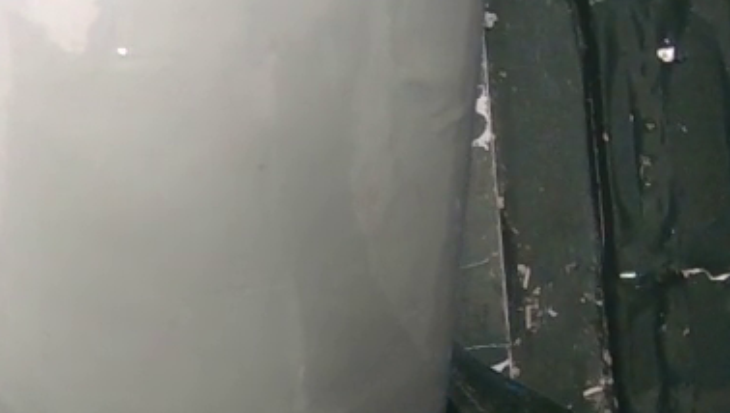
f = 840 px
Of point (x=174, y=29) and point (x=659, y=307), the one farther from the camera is point (x=659, y=307).
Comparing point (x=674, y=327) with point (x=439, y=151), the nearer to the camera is point (x=439, y=151).
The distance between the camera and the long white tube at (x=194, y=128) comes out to 63 millimeters.
